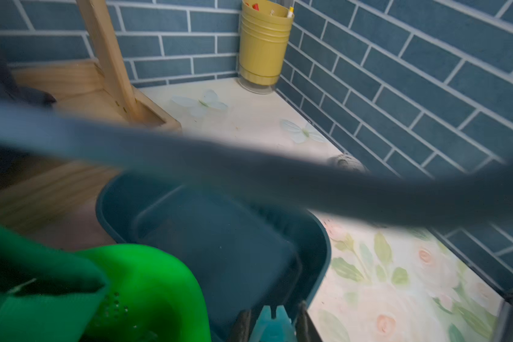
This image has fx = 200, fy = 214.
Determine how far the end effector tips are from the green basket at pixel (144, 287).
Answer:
Approximately 119 millimeters
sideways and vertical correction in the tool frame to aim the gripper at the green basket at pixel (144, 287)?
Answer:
Left 99 millimeters; down 42 millimeters
